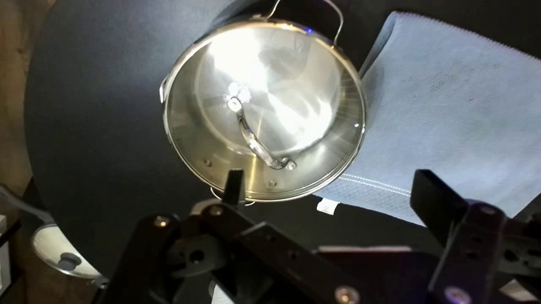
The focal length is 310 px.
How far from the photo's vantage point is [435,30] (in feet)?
1.33

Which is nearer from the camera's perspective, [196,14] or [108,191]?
[196,14]

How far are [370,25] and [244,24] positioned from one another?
0.17 m

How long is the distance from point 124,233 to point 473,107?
26.20 inches

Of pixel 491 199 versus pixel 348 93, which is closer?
pixel 348 93

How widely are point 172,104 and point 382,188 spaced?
0.36m

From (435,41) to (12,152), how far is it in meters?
1.73

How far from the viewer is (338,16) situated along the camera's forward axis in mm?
406

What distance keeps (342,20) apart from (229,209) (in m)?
0.36

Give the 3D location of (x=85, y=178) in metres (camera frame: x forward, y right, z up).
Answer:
(0.565, -0.340, -0.046)

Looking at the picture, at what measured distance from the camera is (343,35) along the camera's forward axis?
0.42m

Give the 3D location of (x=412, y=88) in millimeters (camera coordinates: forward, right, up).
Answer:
(443, 200, 92)

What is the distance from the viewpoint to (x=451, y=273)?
0.250 feet

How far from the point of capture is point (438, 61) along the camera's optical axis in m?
0.42

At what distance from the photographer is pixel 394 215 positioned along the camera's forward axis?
0.56 metres

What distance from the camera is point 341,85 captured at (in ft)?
1.28

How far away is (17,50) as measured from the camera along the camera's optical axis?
3.927 feet

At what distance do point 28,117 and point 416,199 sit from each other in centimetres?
59.2

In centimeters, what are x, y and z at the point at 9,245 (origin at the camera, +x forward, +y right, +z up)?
(168.1, -142.4, -50.2)

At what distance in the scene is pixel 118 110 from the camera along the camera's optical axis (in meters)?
0.50
